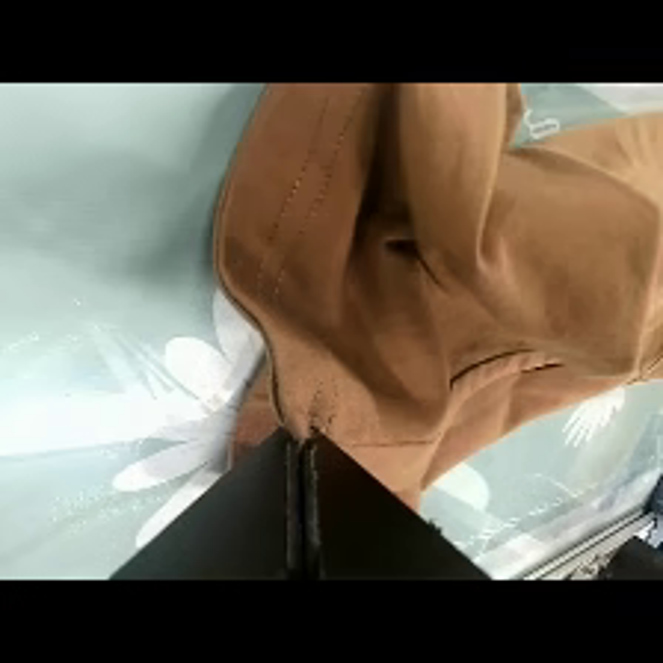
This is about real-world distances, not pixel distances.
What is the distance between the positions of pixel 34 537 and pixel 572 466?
15.32 inches

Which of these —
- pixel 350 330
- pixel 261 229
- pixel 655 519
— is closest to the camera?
pixel 261 229

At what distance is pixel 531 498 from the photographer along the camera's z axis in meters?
0.46

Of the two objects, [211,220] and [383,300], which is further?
[383,300]

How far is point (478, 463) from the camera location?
14.69 inches

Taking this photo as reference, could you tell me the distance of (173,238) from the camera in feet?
0.59

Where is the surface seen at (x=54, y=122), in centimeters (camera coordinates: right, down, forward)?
(-5.2, -4.5, 14.5)

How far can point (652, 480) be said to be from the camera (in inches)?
26.68

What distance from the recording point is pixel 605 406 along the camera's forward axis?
0.47 metres

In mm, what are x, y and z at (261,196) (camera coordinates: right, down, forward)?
(-12, -38, 185)

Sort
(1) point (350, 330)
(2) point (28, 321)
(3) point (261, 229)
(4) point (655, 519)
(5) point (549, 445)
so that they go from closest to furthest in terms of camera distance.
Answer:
1. (2) point (28, 321)
2. (3) point (261, 229)
3. (1) point (350, 330)
4. (5) point (549, 445)
5. (4) point (655, 519)

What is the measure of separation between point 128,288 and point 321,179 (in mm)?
58

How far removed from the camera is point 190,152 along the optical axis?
0.17 m

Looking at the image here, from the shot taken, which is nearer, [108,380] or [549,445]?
[108,380]

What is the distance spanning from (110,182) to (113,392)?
0.187ft

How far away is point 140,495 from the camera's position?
21.3 centimetres

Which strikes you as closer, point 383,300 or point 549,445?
point 383,300

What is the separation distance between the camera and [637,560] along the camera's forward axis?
2.290 feet

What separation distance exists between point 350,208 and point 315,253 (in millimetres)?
16

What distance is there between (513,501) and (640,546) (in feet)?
1.17

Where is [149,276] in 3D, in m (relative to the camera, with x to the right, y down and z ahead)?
(-0.040, -0.017, 0.179)

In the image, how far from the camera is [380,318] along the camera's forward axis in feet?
0.76

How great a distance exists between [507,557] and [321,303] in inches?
13.45
